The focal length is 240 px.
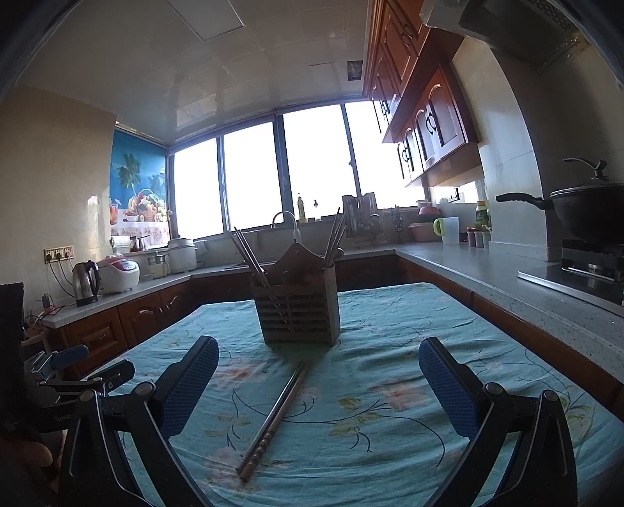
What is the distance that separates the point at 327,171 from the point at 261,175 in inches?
25.60

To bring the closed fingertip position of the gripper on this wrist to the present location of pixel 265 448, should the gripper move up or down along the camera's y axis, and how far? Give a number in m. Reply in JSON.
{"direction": "down", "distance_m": 0.141}

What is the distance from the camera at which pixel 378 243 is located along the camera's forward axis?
1.77 m

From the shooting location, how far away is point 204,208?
2288 millimetres

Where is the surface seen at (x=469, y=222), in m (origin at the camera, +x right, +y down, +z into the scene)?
(1.002, -0.295, 1.334)

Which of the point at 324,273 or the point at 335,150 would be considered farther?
the point at 335,150

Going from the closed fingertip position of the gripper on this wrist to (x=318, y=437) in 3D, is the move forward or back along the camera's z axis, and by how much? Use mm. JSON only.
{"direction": "forward", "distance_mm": 68}

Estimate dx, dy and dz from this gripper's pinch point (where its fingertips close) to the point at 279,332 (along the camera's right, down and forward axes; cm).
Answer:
(-7.2, 8.5, 31.3)

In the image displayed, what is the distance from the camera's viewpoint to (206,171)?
2.24m

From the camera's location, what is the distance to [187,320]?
64.8 cm

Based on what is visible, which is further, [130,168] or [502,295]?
[130,168]

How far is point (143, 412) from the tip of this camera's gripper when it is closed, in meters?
0.10

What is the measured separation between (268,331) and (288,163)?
6.698 feet

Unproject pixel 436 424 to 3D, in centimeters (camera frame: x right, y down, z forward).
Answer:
(11.8, 15.5, 17.9)

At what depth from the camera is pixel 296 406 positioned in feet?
0.83

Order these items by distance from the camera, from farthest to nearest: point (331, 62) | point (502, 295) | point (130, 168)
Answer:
point (130, 168), point (331, 62), point (502, 295)

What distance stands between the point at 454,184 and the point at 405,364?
1.63m

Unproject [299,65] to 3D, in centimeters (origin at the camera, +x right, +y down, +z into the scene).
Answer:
(-13.7, -157.1, 137.0)

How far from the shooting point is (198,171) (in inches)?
88.40

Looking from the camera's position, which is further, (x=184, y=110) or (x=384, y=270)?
(x=184, y=110)

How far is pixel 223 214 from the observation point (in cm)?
225.8

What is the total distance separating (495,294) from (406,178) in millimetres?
1626

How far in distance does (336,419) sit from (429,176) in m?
1.70

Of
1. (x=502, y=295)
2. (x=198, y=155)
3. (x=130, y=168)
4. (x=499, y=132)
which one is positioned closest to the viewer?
(x=502, y=295)

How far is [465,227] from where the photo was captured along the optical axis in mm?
1389

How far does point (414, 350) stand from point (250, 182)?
2.27 metres

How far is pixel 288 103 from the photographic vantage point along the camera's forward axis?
1.99m
